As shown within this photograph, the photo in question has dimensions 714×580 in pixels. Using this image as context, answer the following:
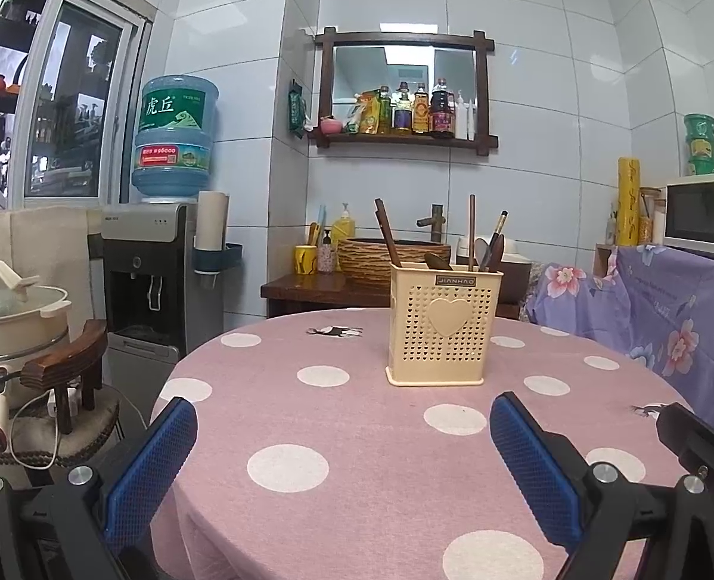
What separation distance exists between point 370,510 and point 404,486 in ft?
0.14

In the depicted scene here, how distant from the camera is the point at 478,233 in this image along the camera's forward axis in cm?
146.1

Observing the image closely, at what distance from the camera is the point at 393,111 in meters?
1.35

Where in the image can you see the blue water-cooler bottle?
(173,135)

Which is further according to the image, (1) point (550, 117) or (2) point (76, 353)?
(1) point (550, 117)

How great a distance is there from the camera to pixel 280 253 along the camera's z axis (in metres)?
1.29

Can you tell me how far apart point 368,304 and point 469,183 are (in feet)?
2.42

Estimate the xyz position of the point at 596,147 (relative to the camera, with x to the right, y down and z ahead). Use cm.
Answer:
(108.5, -63.9, 129.7)

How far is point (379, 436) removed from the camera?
0.35m

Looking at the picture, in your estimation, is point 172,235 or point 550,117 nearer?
point 172,235

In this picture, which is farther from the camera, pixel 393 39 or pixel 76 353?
pixel 393 39

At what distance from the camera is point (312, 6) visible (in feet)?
4.17

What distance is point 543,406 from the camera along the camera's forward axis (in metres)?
0.41

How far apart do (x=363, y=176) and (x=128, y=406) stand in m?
1.28

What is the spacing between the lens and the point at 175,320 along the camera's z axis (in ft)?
3.19

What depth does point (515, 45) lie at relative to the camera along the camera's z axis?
1267 mm

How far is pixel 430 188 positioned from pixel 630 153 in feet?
3.34

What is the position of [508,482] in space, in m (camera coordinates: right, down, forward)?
(0.135, 0.169, 0.272)
